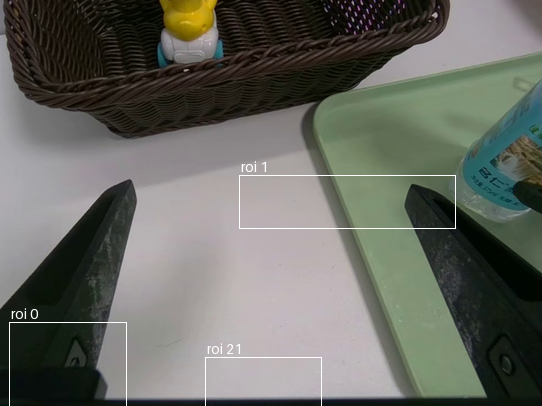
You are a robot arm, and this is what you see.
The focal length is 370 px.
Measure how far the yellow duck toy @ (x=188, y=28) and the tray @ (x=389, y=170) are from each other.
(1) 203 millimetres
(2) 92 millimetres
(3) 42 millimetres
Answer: 1
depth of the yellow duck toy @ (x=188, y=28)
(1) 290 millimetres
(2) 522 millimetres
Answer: 1
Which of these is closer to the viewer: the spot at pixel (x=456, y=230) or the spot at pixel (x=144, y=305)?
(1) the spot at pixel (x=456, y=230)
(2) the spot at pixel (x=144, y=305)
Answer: 1
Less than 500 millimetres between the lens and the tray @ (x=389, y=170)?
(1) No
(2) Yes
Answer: 2
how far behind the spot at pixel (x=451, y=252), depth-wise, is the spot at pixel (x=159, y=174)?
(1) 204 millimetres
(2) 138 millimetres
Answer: 1
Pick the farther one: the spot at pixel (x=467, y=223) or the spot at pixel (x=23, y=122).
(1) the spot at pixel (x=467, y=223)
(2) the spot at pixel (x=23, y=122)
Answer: 2
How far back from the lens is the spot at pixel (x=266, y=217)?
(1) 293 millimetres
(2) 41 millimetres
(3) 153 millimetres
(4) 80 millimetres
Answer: 1
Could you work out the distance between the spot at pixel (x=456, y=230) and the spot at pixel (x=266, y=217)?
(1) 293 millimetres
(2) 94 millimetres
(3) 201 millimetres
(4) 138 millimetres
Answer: 3
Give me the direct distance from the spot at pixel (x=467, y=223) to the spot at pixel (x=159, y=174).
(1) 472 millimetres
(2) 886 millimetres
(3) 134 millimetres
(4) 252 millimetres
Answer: 4
